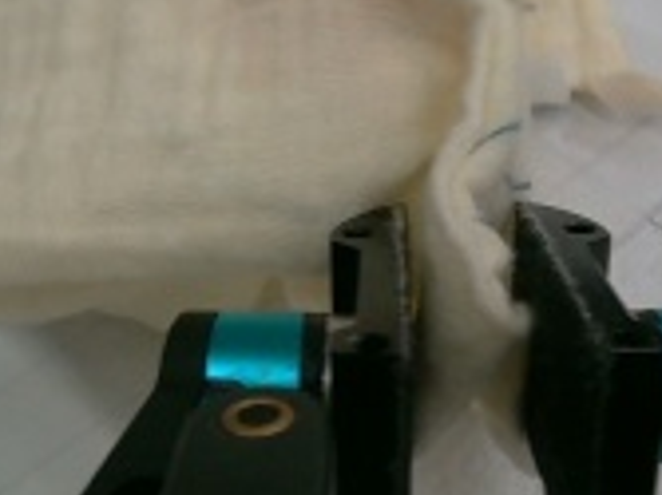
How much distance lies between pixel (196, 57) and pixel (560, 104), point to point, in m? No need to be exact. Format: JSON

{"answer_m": 0.12}

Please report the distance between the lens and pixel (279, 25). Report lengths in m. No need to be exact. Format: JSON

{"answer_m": 0.12}

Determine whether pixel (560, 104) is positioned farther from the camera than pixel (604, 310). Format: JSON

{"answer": true}

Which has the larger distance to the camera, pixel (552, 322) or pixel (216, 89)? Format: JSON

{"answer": "pixel (216, 89)"}

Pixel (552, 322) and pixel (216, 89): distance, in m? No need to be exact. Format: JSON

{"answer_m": 0.06}

